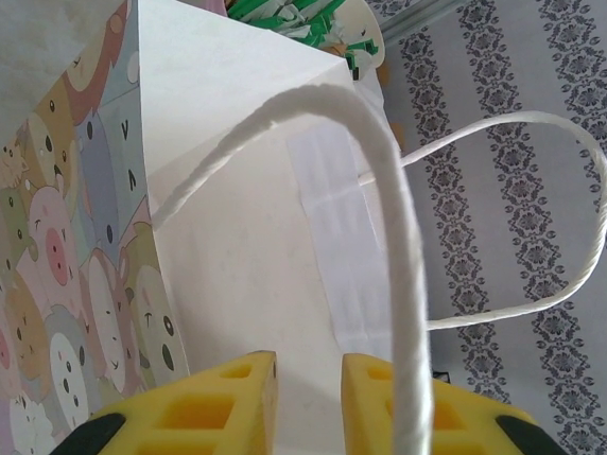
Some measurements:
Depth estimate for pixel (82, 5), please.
Maybe 40.1 centimetres.

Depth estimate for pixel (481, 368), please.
Maybe 75.8 centimetres.

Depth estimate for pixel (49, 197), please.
Maybe 18.5 centimetres.

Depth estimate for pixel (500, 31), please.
Maybe 76.8 centimetres.

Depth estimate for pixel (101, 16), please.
Maybe 41.3 centimetres.

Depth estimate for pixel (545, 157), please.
Maybe 70.8 centimetres.

